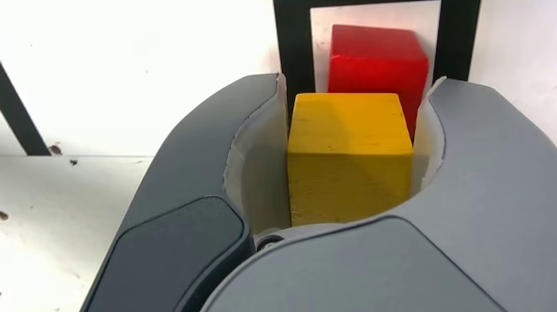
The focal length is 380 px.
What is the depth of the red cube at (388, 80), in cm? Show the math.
Physical span ≈ 3.9 cm
Edges: (329, 75), (426, 84)
Span in pixels = sqrt((426 - 329)^2 + (84 - 75)^2) = 97 px
Depth = focal length * physical span / span in pixels = 380 * 3.9 / 97 = 15.3 cm
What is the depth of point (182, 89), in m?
0.218
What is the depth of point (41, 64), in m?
0.221
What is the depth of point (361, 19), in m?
0.184
